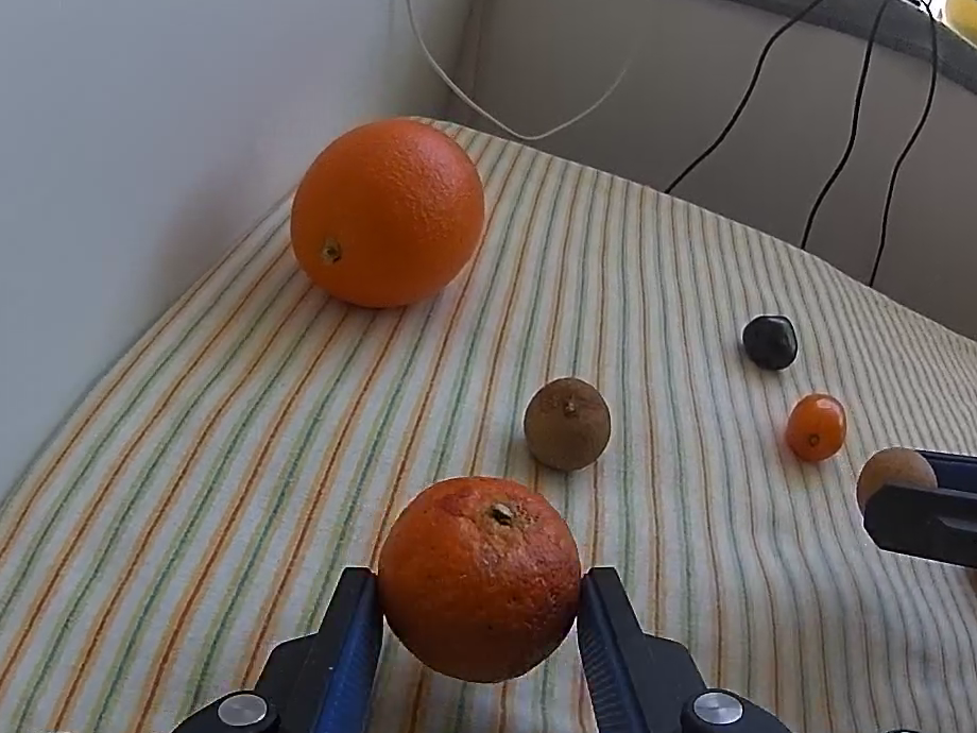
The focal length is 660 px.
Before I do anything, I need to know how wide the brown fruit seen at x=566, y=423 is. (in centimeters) 2.5 centimeters
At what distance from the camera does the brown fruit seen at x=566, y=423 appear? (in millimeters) 179 millimeters
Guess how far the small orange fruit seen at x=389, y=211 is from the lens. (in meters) 0.194 meters
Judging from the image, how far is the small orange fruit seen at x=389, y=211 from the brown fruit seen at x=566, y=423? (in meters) 0.084 meters
